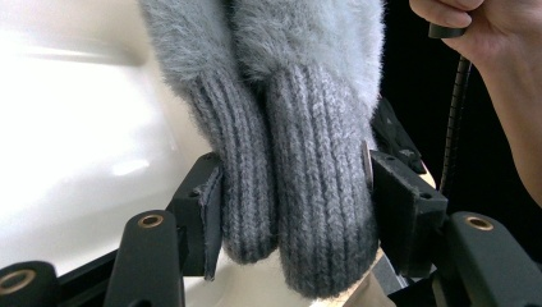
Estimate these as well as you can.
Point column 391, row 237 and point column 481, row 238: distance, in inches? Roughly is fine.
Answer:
1 in
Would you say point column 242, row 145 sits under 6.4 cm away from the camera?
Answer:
no
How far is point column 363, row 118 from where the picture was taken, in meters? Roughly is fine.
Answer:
0.09 m
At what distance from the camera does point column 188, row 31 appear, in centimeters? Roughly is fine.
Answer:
9 cm
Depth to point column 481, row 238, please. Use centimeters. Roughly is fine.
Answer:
6 cm
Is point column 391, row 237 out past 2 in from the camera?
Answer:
yes
